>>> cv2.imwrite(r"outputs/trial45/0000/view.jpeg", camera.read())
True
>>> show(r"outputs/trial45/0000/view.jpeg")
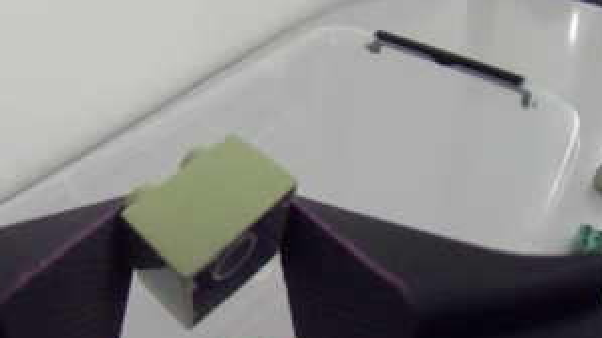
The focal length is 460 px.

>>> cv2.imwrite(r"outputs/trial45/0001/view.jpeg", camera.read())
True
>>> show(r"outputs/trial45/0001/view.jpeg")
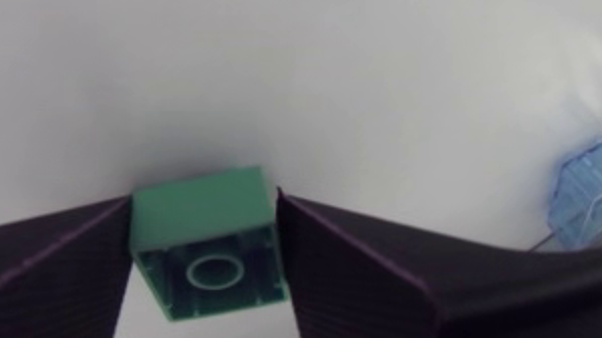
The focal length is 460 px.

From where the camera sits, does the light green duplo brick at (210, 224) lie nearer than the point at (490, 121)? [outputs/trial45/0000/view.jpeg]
Yes.
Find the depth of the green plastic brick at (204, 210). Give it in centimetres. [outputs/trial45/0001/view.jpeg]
9.8
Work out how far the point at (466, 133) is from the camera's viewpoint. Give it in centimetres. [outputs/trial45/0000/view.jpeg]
28.2
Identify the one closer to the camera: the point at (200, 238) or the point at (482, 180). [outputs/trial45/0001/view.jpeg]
point at (200, 238)
